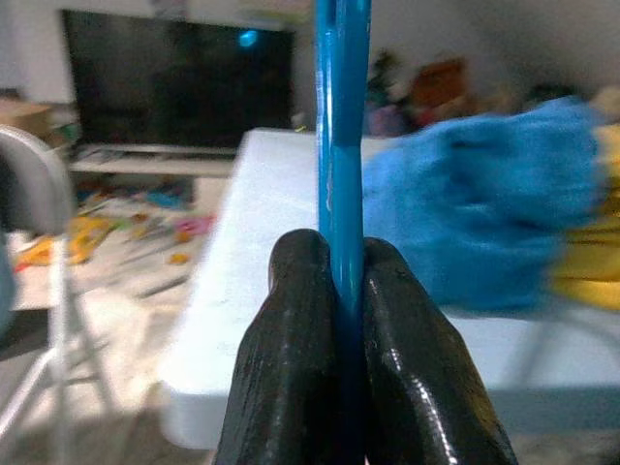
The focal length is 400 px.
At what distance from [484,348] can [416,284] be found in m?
0.207

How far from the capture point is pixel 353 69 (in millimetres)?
80

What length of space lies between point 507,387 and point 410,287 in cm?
20.0

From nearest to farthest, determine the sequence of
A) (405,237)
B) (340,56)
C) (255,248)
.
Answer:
(340,56) < (405,237) < (255,248)

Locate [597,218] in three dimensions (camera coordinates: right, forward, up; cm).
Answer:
(22.7, 31.9, 1.2)

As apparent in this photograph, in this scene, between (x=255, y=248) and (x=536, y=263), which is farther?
(x=255, y=248)

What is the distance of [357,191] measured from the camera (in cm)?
8.1

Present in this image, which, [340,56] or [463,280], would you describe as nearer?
[340,56]

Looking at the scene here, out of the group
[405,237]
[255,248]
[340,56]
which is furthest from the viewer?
[255,248]

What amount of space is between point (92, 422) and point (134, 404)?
3.81 inches

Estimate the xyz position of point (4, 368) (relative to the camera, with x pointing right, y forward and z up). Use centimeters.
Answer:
(-48.2, 61.0, -20.9)

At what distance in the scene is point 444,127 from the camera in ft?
0.966

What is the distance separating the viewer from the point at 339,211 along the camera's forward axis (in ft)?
0.260

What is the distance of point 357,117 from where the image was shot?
3.29 inches

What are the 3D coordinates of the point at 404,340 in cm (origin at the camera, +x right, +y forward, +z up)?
(1.4, 6.0, -1.6)

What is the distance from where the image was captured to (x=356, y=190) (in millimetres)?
81

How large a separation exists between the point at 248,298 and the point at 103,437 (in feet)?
2.950

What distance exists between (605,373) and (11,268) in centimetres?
80.6

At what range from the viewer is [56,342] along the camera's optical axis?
0.669 metres

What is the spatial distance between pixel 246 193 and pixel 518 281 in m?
0.313

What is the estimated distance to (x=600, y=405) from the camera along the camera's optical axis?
0.772ft

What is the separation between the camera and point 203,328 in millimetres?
248

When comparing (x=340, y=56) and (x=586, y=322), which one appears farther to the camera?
(x=586, y=322)
